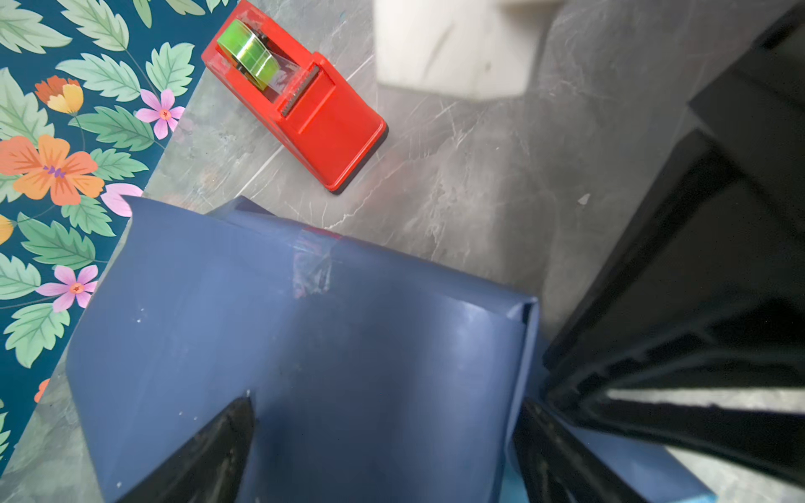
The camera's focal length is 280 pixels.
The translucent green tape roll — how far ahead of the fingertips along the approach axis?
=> 173 mm
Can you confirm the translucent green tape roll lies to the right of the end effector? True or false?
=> false
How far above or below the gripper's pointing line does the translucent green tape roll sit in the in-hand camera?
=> up: 124 mm
